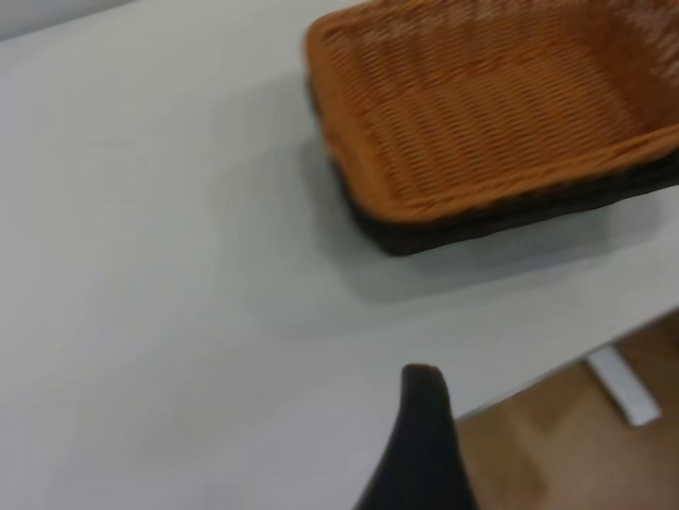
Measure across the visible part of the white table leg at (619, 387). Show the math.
Physical size ≈ 6.8 cm
Opposite edges: (610, 395), (635, 377)
Apparent size = √((635 - 610)² + (395 - 377)²) = 31 px
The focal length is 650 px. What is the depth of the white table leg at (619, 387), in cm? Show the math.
Depth = focal length × physical size / apparent size = 650 × 6.8 / 31 = 142.6 cm
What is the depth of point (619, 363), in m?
1.486
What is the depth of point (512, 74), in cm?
60.7
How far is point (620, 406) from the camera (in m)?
1.471
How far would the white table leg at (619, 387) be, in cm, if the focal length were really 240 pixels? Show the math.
Depth = focal length × physical size / apparent size = 240 × 6.8 / 31 = 52.6 cm
